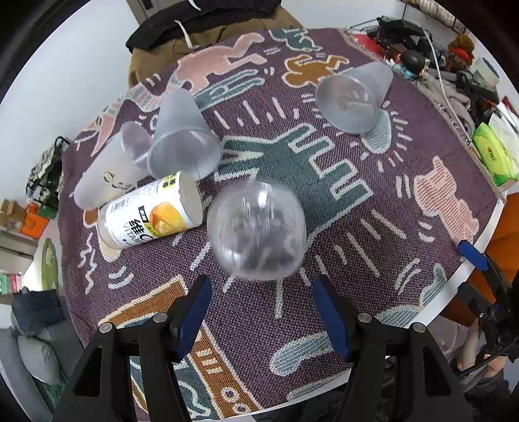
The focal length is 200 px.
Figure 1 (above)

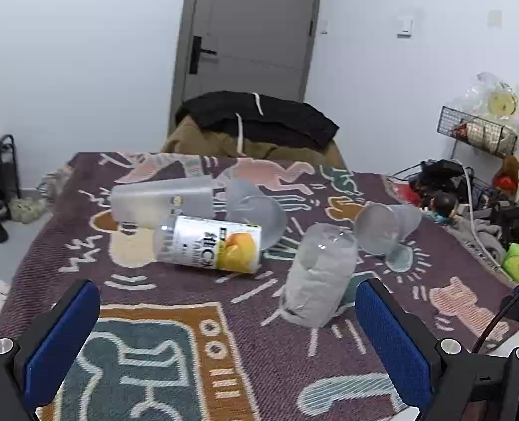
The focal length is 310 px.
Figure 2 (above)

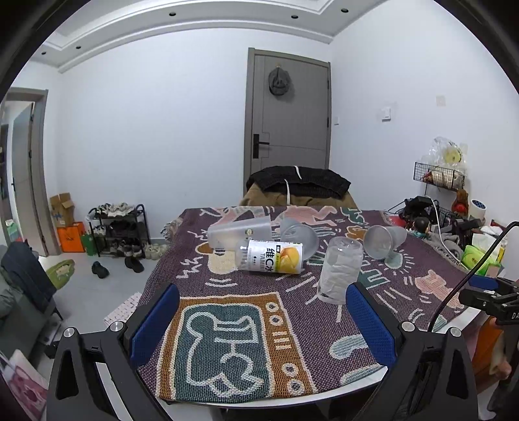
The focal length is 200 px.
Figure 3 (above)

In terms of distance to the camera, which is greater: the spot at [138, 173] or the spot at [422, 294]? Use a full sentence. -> Comparing how far the spot at [138, 173] and the spot at [422, 294] are from the camera, the farther is the spot at [138, 173].
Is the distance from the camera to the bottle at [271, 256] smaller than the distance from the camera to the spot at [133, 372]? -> no
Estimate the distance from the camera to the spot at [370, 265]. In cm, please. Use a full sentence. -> The spot at [370, 265] has a depth from the camera of 41.8 centimetres.
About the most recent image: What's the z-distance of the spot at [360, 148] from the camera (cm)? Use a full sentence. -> The range from the camera to the spot at [360, 148] is 142.0 centimetres.
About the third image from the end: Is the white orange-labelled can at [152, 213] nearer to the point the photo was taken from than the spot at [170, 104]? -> yes
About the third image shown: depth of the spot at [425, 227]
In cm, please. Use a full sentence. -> In camera coordinates, the spot at [425, 227] has a depth of 51.9 centimetres.
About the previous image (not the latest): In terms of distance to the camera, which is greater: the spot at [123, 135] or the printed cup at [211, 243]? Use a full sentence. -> From the camera's viewpoint, the farther of the spot at [123, 135] and the printed cup at [211, 243] is the spot at [123, 135].
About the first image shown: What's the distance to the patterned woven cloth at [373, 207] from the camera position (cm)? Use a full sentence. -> The camera sees the patterned woven cloth at [373, 207] at a depth of 20.9 centimetres.
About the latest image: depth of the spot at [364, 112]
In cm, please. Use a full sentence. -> The z-distance from the camera to the spot at [364, 112] is 126.9 centimetres.
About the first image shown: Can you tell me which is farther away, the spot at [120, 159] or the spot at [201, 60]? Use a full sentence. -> Between the spot at [201, 60] and the spot at [120, 159], the one that lies farther from the camera is the spot at [201, 60].
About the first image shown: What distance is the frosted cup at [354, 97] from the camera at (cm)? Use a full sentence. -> The depth of the frosted cup at [354, 97] is 18.7 centimetres.
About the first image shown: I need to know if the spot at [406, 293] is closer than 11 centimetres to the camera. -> no
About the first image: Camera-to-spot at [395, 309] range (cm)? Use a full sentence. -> The camera is separated from the spot at [395, 309] by 17.6 centimetres.
